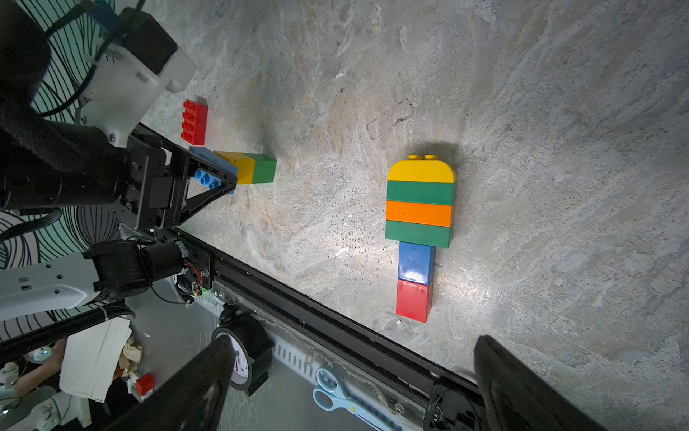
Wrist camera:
Query: Break down the path from the hand to the green brick @ column 436, row 193 into its three gripper-frame parts. Roughly is fine.
Result: Estimate: 79 millimeters to the right, 1 millimeter up and 149 millimeters forward.
Query: so is the red lego brick @ column 415, row 295 left of the tool tip or what
Write 1 for yes and 0 for no.
Result: 0
Query: How far forward along the tool axis does the red lego brick @ column 415, row 295 sit relative to the gripper's fingertips? Roughly is fine.
Result: Looks like 127 millimeters.
